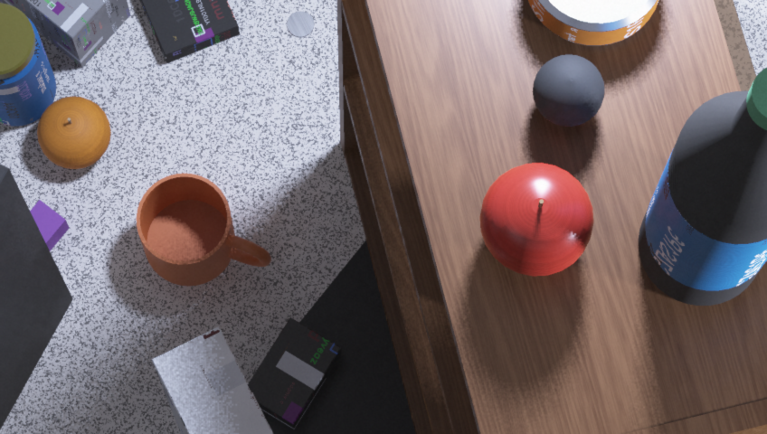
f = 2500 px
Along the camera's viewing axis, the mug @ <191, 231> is 2.10 m out.
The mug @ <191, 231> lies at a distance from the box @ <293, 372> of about 0.15 m.
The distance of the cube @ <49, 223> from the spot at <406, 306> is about 0.36 m.
